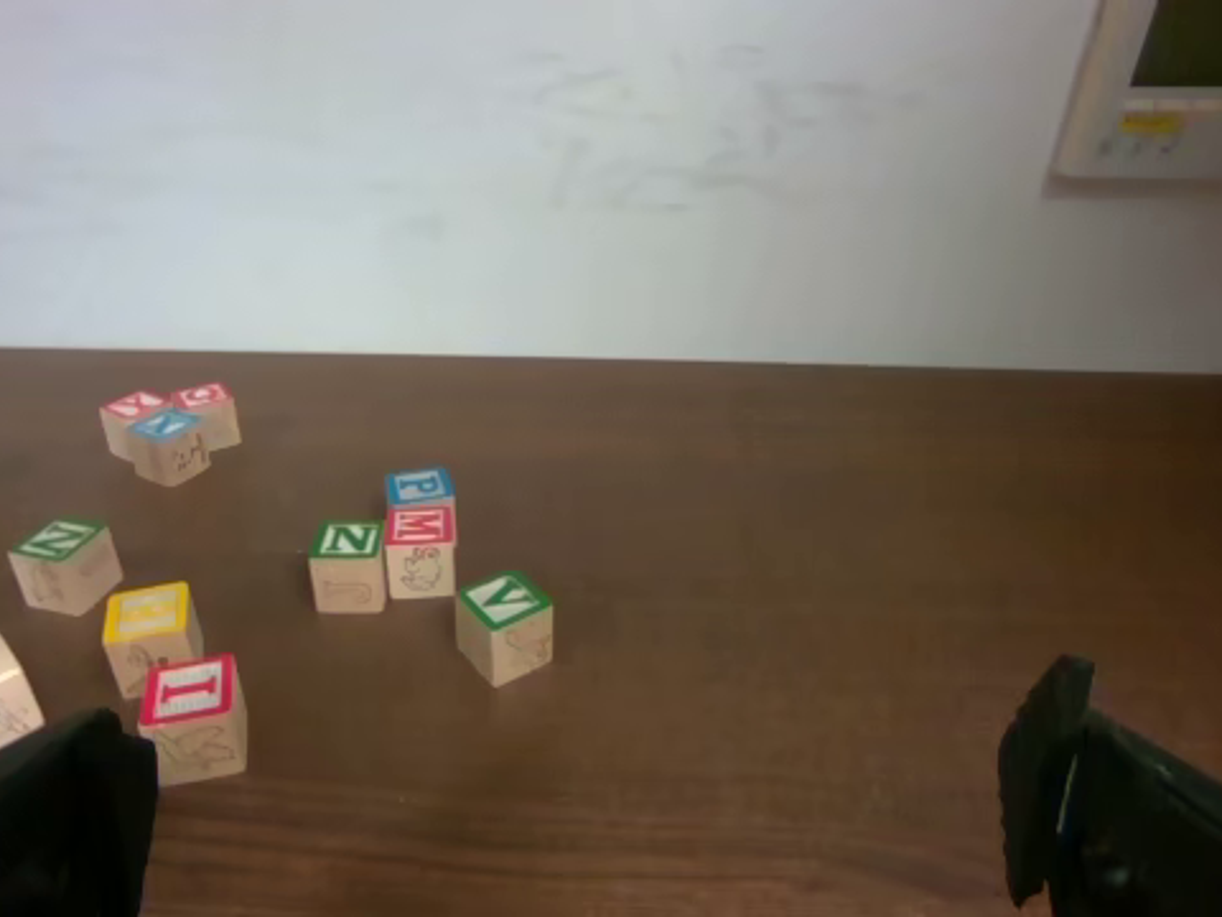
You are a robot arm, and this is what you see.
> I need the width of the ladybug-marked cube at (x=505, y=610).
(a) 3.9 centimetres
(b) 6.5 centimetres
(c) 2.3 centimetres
a
